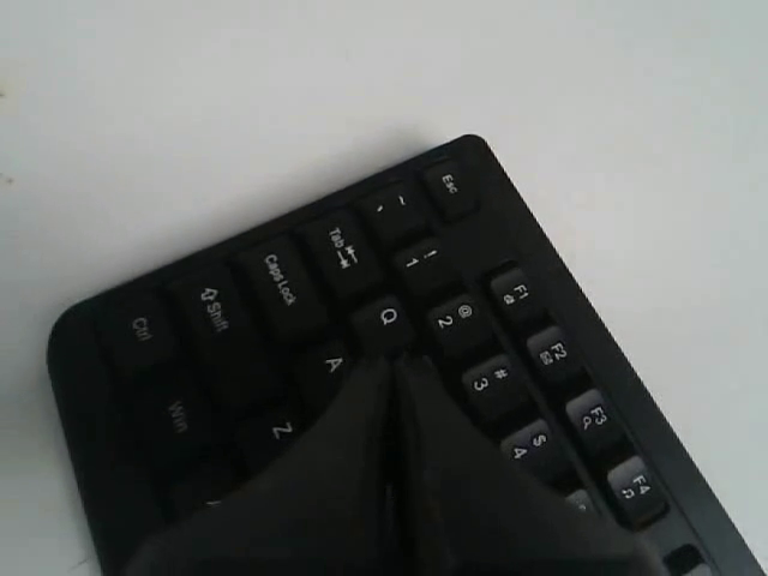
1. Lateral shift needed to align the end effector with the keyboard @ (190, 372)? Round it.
Should be 5 cm to the left.
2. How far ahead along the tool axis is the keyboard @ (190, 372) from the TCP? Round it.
Around 3 cm forward.
